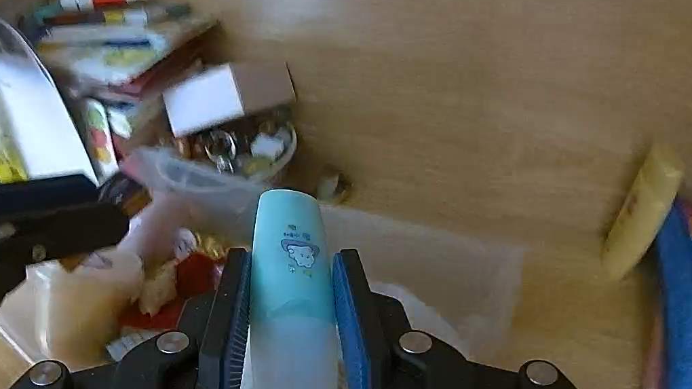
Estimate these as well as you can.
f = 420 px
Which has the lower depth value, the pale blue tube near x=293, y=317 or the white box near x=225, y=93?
The pale blue tube

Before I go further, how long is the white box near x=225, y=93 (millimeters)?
Approximately 98 millimeters

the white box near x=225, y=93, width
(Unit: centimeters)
Approximately 3.6 centimeters

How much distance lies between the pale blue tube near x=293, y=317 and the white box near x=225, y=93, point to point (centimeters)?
Approximately 19.5 centimeters

